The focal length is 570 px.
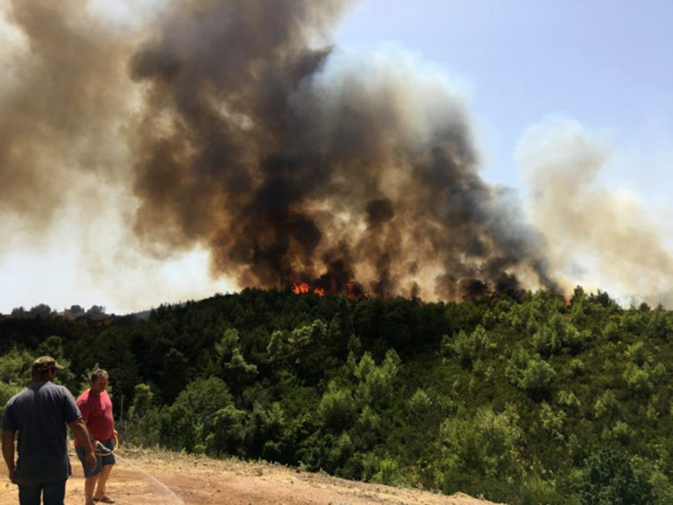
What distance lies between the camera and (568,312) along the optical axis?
71062 millimetres

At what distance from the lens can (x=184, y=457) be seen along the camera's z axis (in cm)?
1928

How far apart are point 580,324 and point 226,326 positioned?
43.2m

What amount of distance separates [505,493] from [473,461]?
1440 cm

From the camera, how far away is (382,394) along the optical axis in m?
56.1

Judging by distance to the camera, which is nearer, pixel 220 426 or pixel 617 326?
pixel 220 426

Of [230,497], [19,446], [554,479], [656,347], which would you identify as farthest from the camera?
[656,347]

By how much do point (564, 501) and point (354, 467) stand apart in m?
22.7

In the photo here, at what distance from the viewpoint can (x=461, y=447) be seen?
39281 millimetres

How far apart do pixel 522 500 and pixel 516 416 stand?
89.7 ft

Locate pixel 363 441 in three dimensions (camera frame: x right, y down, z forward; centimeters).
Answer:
(220, 1552, 4725)

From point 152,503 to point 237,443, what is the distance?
38881 millimetres

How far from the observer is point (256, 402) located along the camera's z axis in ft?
177

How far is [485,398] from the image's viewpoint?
2119 inches

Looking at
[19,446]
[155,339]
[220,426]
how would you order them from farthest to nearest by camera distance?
[155,339]
[220,426]
[19,446]

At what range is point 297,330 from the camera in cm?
6838

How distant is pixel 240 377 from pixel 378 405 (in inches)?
669

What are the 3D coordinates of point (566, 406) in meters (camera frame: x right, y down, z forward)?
(20.19, 13.50, 50.47)

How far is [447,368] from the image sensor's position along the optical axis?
2454 inches

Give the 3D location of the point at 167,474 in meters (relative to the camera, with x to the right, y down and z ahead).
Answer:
(-4.17, 5.49, 14.21)

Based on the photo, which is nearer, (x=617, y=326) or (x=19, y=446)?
(x=19, y=446)

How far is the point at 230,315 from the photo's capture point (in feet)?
262

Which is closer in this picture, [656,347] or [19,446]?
[19,446]
